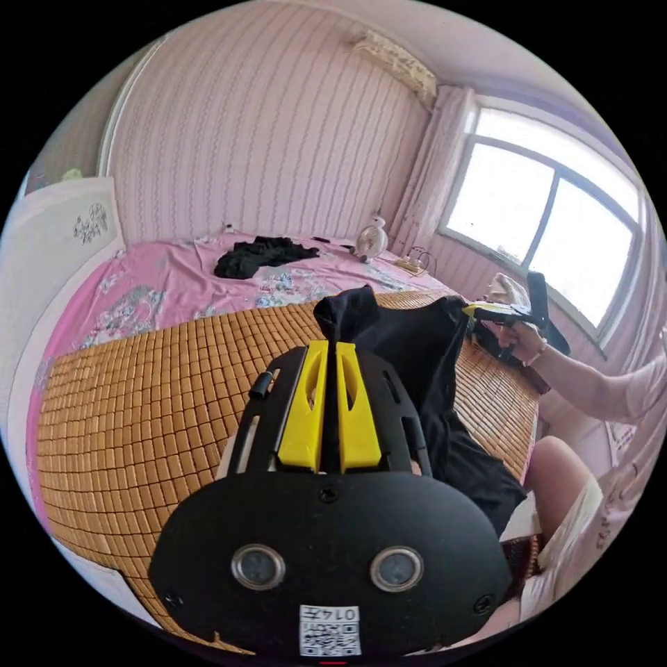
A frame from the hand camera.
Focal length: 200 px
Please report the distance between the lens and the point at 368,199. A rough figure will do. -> 161 cm
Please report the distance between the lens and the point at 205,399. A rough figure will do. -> 32 cm
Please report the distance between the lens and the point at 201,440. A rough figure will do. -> 26 cm
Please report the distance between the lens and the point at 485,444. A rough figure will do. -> 36 cm
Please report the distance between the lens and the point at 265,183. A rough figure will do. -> 110 cm
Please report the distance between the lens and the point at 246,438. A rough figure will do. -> 6 cm
